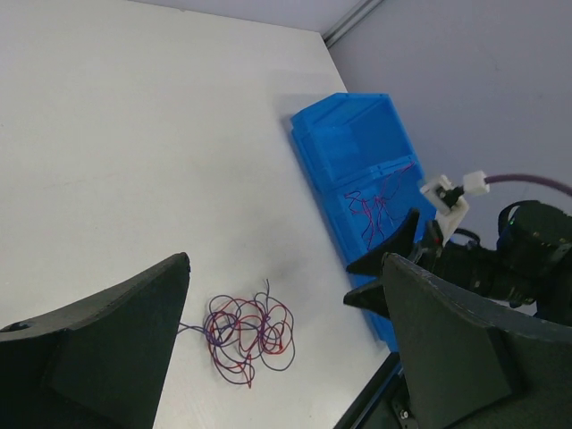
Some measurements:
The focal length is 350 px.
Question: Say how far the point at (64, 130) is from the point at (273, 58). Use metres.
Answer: Looks like 0.437 metres.

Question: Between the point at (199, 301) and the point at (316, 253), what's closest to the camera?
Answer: The point at (199, 301) is closer to the camera.

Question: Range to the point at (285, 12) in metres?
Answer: Roughly 0.720 metres.

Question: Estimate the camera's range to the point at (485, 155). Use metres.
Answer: Maybe 0.757 metres.

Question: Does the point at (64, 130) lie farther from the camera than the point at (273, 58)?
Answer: no

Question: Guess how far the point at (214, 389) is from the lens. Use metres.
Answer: Estimated at 0.415 metres.

